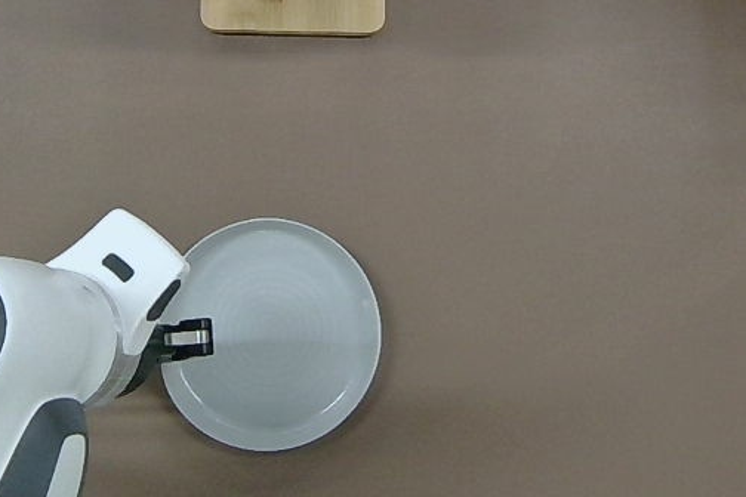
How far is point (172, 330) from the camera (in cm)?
74.0
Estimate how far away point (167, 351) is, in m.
0.729
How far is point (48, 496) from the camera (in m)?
0.535
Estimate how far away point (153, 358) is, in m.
0.704
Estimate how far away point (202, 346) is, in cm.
74.8
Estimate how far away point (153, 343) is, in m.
0.701
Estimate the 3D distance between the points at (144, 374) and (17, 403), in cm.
18.6
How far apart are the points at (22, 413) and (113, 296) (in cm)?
12.0
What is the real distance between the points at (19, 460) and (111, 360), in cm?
10.1
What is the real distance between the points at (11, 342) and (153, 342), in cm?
20.2
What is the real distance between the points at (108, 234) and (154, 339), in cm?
9.4
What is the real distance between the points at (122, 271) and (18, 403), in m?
0.136
